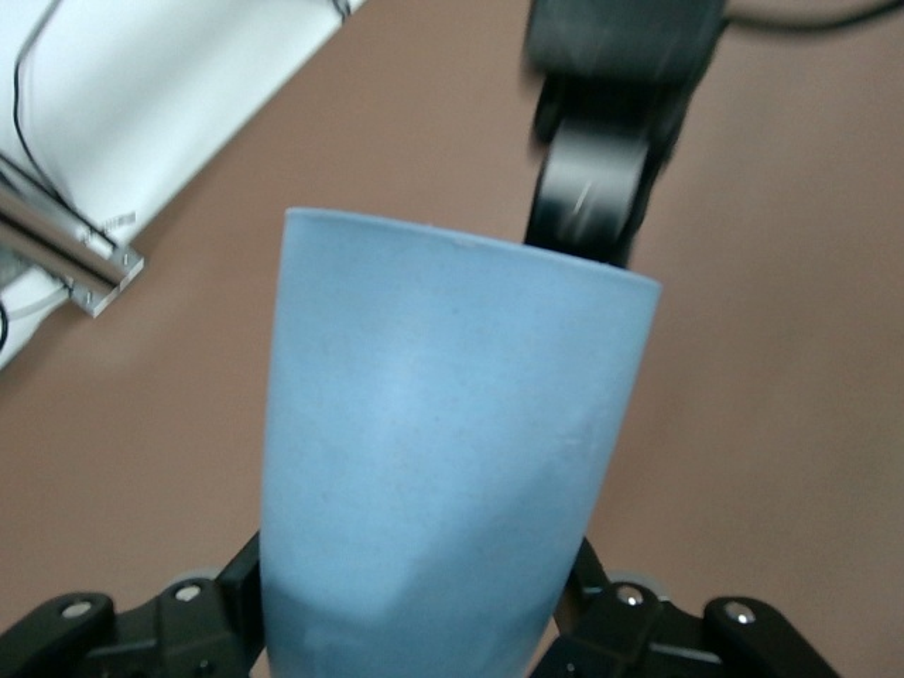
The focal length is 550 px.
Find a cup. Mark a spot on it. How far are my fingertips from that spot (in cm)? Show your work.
Where the fingertips would meet: pixel (422, 552), depth ≈ 16.4 cm
Cup: pixel (454, 370), depth ≈ 9.9 cm
Ahead = object depth - fingertip depth = 9.9 - 16.4 = -6.5 cm
Right of the fingertips ≈ 1.0 cm
Down from the fingertips ≈ -5.8 cm
Total distance = √(ahead² + right² + down²) = √((-6.5)² + 1.0² + (-5.8)²) = 8.8 cm
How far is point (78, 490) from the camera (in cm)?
56.0
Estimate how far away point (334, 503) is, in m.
0.107
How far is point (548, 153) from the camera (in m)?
0.181
